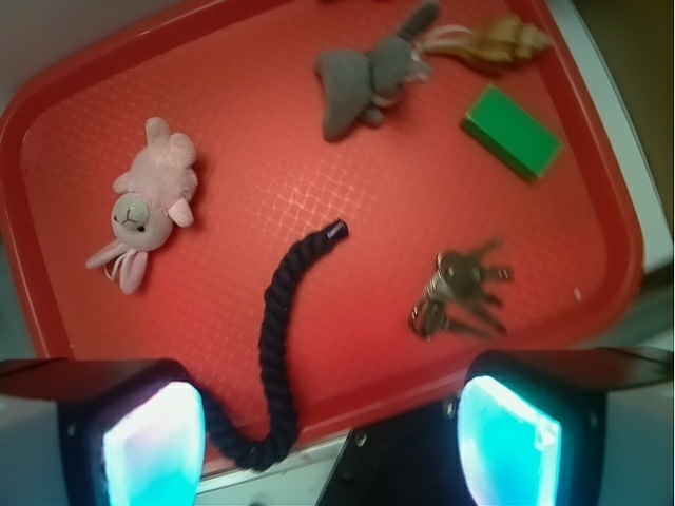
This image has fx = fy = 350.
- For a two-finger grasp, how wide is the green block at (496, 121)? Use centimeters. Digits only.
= 3.4
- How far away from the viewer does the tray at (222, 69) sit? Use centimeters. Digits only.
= 24.3
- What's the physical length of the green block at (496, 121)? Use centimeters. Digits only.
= 6.3
